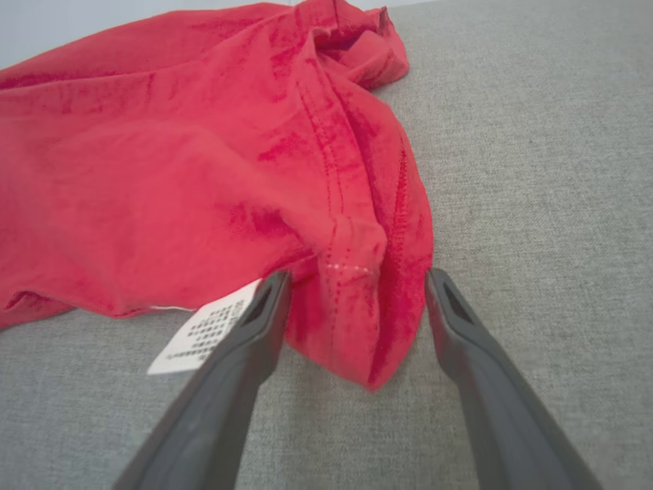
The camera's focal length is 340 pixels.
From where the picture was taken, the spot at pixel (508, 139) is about 16 centimetres away.
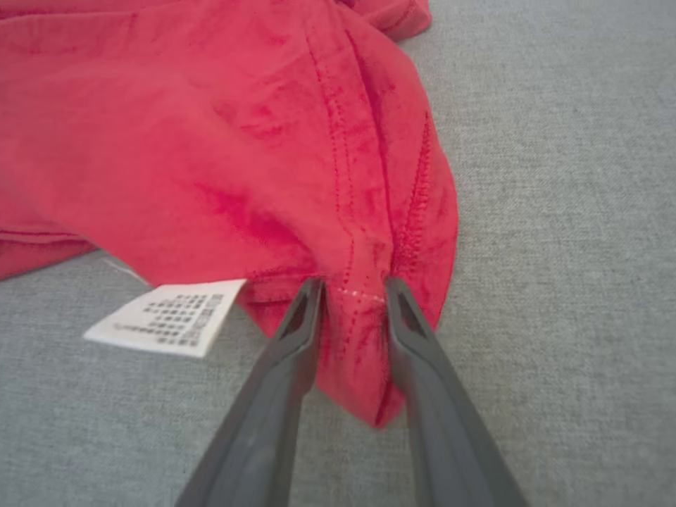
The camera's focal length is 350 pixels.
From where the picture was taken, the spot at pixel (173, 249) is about 14 centimetres away.
